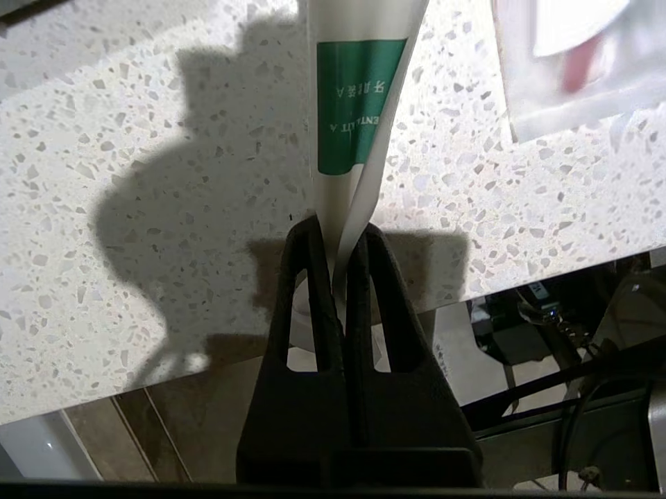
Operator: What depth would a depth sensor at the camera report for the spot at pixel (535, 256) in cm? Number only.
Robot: 17.1
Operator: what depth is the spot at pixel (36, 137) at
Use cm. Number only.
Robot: 15.1
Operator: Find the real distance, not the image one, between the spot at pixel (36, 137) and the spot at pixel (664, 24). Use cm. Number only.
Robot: 20.9
